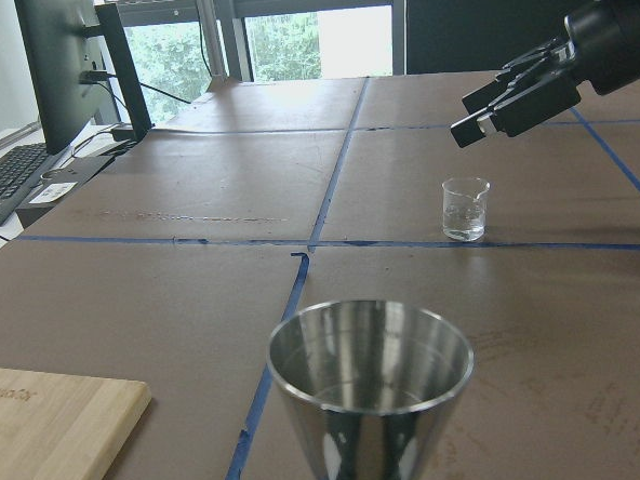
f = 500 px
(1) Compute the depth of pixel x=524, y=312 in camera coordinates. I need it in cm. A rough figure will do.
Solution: From where the picture was taken, pixel x=524, y=312 is about 45 cm away.
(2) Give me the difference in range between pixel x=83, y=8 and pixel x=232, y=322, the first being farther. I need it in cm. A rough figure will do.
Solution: Compared with pixel x=232, y=322, pixel x=83, y=8 is farther from the lens by 52 cm.
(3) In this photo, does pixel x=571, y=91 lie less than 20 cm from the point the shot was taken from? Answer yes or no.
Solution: No
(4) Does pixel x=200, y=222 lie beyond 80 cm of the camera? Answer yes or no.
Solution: No
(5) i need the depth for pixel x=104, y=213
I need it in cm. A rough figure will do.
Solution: The estimated depth of pixel x=104, y=213 from the camera is 70 cm.
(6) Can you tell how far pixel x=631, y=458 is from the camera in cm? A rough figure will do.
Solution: From the viewpoint of this photo, pixel x=631, y=458 is 32 cm away.
